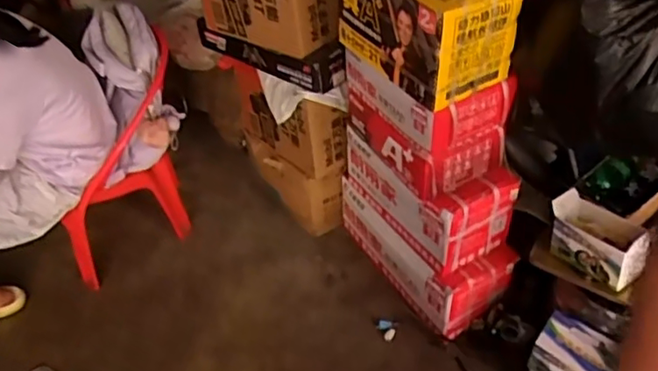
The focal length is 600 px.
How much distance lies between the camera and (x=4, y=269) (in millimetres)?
1737

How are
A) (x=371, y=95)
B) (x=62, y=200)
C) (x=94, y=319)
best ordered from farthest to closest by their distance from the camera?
(x=94, y=319) > (x=62, y=200) > (x=371, y=95)

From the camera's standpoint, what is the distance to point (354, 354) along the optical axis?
1509 millimetres

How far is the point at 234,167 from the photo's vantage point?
221.4 centimetres

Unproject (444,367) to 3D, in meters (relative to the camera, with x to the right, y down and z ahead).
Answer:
(0.285, 0.448, 1.474)

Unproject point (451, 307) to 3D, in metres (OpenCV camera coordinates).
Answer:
(0.296, 0.294, 1.440)

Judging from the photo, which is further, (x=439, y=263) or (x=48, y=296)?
(x=48, y=296)

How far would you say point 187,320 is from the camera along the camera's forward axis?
5.202 feet

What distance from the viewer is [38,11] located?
7.085ft

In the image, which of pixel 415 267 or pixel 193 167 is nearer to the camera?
pixel 415 267

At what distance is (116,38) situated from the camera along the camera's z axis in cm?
157.3

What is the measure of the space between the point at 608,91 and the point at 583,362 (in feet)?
1.869

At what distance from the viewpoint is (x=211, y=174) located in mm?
2256

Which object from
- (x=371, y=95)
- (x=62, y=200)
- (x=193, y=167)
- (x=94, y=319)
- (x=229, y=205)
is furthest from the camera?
(x=193, y=167)

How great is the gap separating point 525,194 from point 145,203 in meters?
1.261

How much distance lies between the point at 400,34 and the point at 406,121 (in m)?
0.201

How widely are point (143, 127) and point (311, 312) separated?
669 mm

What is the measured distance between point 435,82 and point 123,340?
3.577 feet

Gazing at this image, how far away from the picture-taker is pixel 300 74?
148.7cm

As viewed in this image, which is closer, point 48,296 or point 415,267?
point 415,267

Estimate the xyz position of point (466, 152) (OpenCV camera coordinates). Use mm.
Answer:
(295, -71, 1280)

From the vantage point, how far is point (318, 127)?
5.212ft

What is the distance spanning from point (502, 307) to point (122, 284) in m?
1.075
